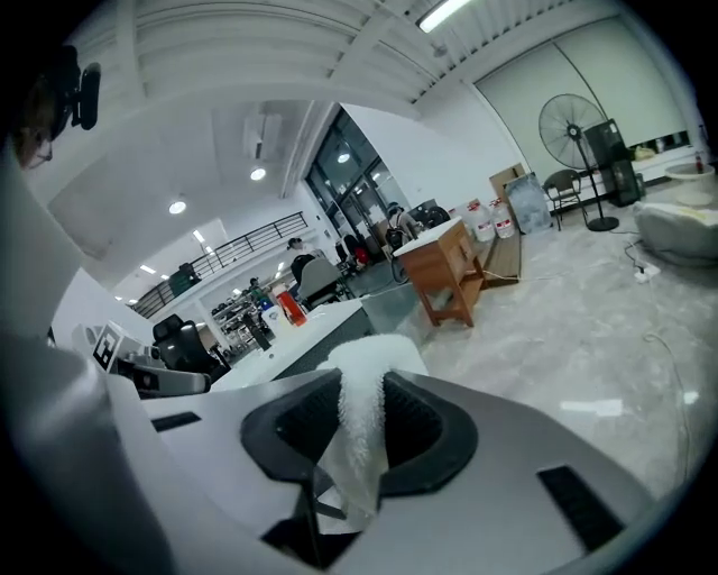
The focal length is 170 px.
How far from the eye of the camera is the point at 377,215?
4.892 meters

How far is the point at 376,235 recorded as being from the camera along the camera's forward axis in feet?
17.459

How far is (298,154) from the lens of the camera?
15.645ft

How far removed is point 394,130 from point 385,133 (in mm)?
243

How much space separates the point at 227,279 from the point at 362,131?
6.288 metres

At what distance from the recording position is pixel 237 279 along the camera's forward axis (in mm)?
5453

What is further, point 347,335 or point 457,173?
point 457,173

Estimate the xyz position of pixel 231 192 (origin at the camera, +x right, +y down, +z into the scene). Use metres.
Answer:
(-5.044, -3.663, 5.139)

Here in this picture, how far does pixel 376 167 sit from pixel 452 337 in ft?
15.275

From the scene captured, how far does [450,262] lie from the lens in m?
1.088

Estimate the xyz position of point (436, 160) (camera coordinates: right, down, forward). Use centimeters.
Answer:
(148.8, -247.3, 268.6)

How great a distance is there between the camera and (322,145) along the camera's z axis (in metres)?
4.743

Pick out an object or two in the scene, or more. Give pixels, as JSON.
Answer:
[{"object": "towel", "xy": [362, 421]}]

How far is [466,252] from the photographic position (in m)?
1.259

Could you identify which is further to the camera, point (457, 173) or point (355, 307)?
point (457, 173)

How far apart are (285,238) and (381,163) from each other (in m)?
4.632

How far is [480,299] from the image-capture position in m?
1.407

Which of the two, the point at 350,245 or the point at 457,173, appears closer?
the point at 457,173
